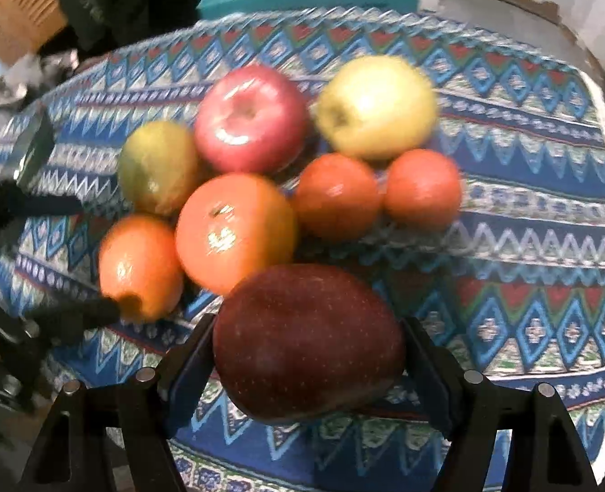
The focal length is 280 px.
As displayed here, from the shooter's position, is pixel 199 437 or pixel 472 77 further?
pixel 472 77

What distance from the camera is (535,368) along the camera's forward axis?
0.369ft

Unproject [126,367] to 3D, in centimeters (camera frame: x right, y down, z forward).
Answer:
(-12.1, 8.3, 15.1)

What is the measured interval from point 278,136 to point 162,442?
14.2 cm

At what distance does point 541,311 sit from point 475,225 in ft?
0.237

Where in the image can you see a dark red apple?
(308,344)

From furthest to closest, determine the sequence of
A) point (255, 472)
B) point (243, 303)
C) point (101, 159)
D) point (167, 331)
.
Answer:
point (101, 159) > point (167, 331) > point (255, 472) > point (243, 303)

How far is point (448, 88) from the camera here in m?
0.174

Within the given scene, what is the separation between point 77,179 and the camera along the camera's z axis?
0.687 ft

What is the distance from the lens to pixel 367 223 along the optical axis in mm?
139

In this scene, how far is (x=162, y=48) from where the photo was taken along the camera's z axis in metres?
0.232

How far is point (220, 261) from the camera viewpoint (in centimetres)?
12.3

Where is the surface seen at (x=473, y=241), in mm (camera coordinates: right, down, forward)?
(103, -3, 147)

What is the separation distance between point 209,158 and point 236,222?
0.175 ft

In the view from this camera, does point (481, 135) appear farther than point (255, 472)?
Yes

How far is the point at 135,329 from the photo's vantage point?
16.3 cm

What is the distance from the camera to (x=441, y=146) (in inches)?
6.62
